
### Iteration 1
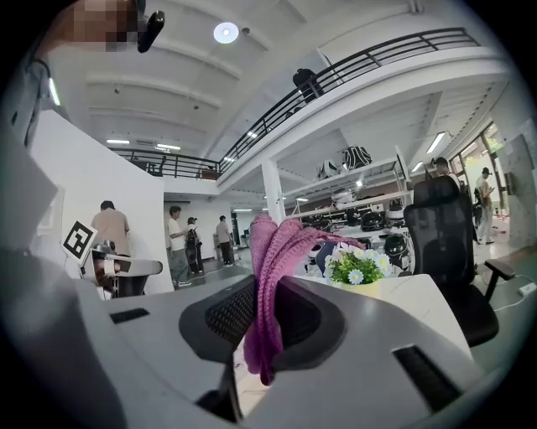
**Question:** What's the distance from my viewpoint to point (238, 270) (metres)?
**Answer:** 3.33 meters.

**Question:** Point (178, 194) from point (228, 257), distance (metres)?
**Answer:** 2.61 meters.

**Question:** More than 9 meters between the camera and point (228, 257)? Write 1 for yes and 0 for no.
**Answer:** 0

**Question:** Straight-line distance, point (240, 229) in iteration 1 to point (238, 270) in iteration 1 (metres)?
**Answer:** 2.61 meters.


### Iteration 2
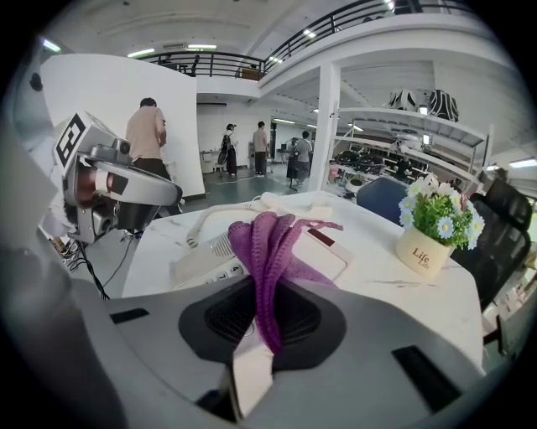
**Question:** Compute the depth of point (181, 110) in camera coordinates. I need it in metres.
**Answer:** 1.41 meters.

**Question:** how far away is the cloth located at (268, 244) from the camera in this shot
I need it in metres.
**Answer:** 0.10 meters.


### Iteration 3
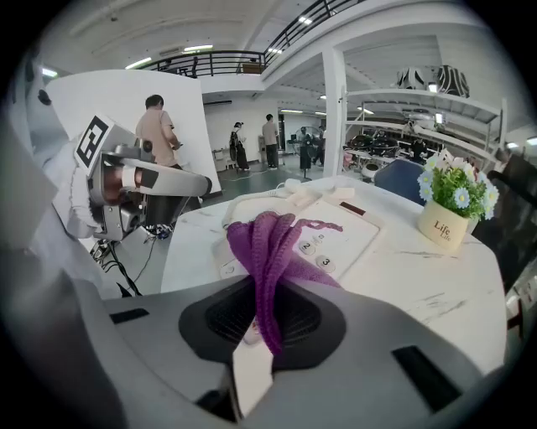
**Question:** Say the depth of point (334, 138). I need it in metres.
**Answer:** 1.63 meters.

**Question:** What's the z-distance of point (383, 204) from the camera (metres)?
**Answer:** 0.30 meters.

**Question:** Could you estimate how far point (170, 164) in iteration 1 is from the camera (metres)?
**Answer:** 3.73 meters.


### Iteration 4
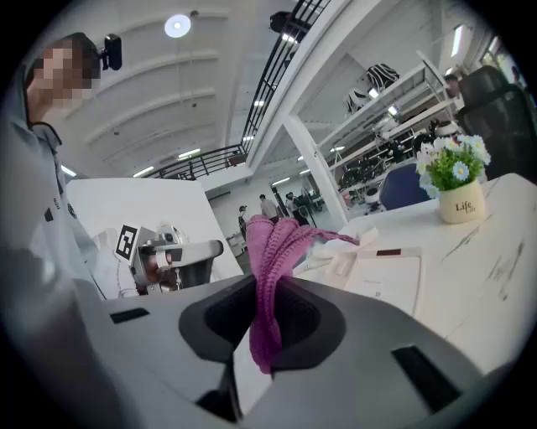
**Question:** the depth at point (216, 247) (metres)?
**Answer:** 0.18 meters.

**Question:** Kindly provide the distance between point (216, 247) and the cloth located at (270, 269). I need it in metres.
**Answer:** 0.13 meters.

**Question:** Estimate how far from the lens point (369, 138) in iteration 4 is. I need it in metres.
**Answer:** 4.26 meters.

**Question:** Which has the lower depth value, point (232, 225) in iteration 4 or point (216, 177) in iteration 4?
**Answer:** Point (216, 177) in iteration 4.

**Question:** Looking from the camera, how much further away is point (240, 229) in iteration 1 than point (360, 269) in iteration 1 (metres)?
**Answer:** 5.50 meters.

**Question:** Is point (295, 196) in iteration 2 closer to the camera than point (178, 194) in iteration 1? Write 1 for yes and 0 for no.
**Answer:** 1

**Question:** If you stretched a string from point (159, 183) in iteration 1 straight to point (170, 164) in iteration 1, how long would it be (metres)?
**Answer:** 2.77 meters.

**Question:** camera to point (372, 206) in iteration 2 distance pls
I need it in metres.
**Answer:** 0.80 meters.

